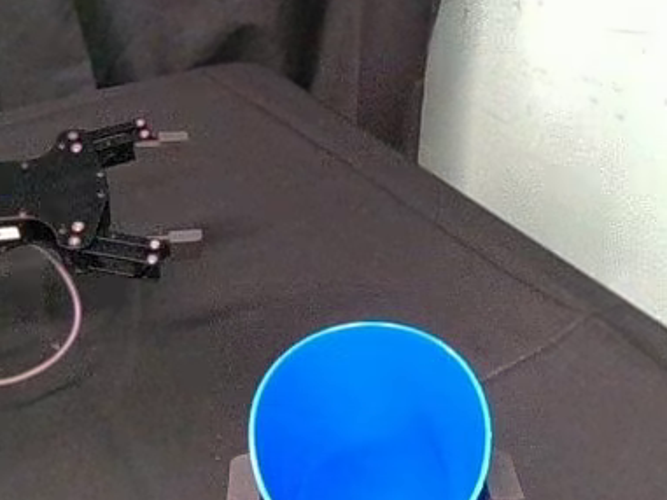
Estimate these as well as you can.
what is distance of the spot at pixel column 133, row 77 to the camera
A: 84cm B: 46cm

A

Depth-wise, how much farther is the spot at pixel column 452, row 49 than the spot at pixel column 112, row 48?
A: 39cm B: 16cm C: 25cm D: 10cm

B

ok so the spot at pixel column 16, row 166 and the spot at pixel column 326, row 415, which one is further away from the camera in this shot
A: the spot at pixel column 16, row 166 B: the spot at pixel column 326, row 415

A

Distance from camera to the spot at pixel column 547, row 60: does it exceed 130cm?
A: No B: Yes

A

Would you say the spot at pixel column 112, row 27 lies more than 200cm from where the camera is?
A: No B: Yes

A

